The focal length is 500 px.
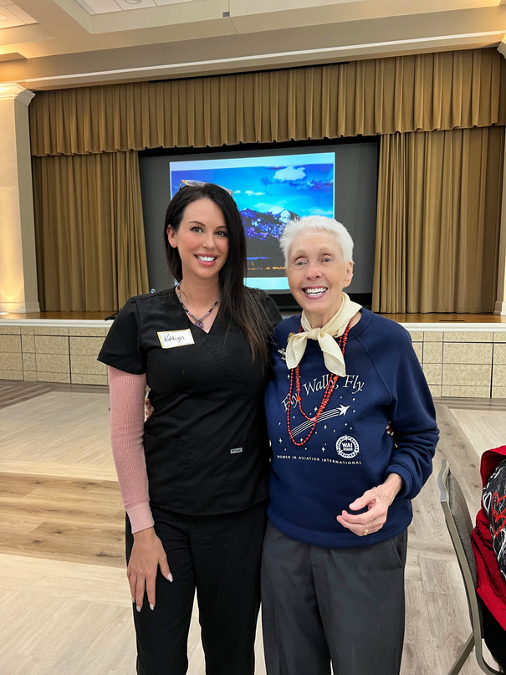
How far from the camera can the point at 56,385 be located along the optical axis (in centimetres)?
605

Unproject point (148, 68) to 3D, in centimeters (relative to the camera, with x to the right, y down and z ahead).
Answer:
(-139, -359, 662)

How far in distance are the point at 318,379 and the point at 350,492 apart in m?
0.26

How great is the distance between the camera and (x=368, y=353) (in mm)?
1128

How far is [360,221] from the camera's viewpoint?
705 cm

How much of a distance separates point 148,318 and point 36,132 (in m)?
7.80

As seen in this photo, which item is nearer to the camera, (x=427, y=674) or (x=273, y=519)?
(x=273, y=519)

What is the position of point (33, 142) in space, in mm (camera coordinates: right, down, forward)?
(-3407, -3030, 7727)

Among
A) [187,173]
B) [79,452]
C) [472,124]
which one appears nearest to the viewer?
[79,452]

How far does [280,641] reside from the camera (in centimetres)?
115

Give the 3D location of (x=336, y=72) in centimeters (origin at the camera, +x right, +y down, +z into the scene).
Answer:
(109, -346, 649)

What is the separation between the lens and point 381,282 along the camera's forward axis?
6832 mm

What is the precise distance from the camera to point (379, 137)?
6699mm

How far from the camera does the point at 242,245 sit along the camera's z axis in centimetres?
131

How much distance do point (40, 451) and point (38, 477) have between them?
510 mm

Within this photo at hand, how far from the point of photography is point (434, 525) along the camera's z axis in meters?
2.64

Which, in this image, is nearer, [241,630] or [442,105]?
[241,630]

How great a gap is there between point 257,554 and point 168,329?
596 millimetres

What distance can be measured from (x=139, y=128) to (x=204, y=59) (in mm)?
1400

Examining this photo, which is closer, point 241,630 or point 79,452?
point 241,630

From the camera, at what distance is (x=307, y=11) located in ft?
17.9

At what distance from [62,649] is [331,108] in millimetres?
6557

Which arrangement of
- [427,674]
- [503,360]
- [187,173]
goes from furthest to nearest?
[187,173] > [503,360] > [427,674]
